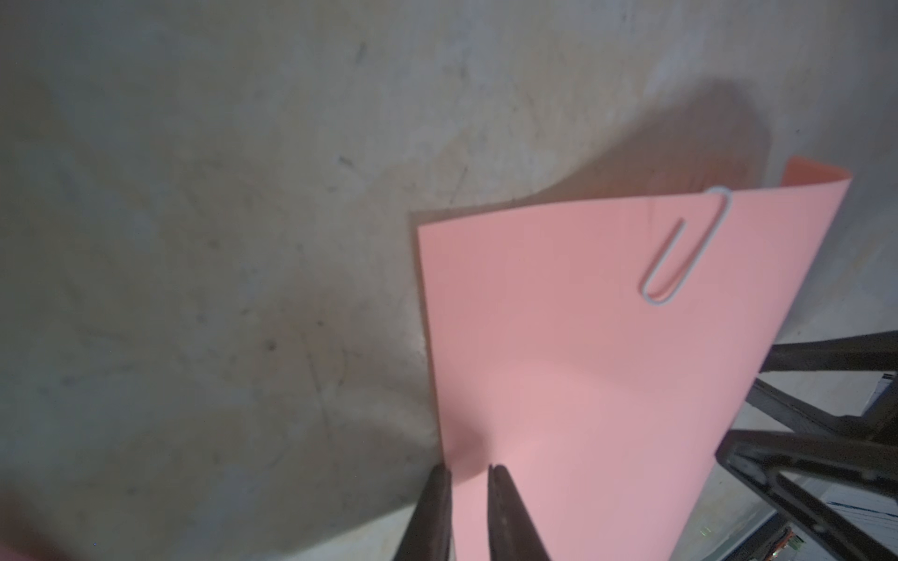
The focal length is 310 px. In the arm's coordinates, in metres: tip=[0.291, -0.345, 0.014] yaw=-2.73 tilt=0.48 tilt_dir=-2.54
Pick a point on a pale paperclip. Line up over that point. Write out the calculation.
Pale paperclip: pixel (699, 252)
Where the gripper would land: (460, 475)
Error right in the image ≈ 0.075 m
Error up in the image ≈ 0.059 m
Image right, in the arm's axes = (cos(yaw), sin(yaw)) = (cos(-2.73), sin(-2.73)) = (-0.916, -0.400)
Image up, in the arm's axes = (-sin(yaw), cos(yaw)) = (0.400, -0.916)
Move = error right * image right + error up * image up = 0.075 * (-0.916, -0.400) + 0.059 * (0.400, -0.916) = (-0.045, -0.084) m
New position = tip + move = (0.291, -0.345) + (-0.045, -0.084) = (0.246, -0.429) m
Length of the move = sqrt((-0.045)^2 + (-0.084)^2) = 0.095 m
Lined up already (within 0.02 m)? 0.095 >= 0.02, so no
